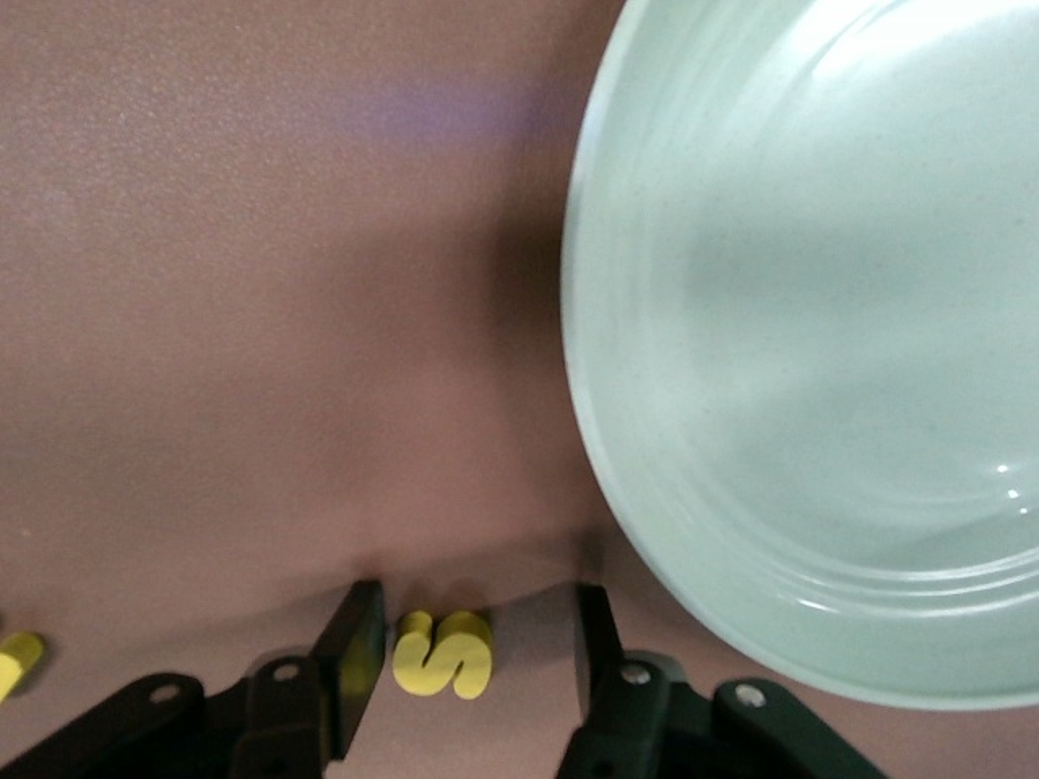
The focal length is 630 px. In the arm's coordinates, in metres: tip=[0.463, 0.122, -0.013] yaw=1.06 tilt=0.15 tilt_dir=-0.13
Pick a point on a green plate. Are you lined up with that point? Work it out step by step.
Green plate: at (812, 325)
Where the gripper would land: (482, 620)
Offset right in the picture: about 0.075 m
Offset up in the picture: about 0.077 m
Picture right, in the arm's axes = (cos(yaw), sin(yaw)) = (cos(1.06), sin(1.06)) = (0.489, 0.872)
Picture up, in the arm's axes = (-sin(yaw), cos(yaw)) = (-0.872, 0.489)
Move = offset right * picture right + offset up * picture up = 0.075 * (0.489, 0.872) + 0.077 * (-0.872, 0.489) = (-0.030, 0.103) m
Goal = tip + move = (0.463, 0.122) + (-0.030, 0.103) = (0.433, 0.225) m
Length of the move = sqrt((-0.030)^2 + 0.103^2) = 0.107 m
Lined up (within 0.02 m)? 0.107 >= 0.02, so no
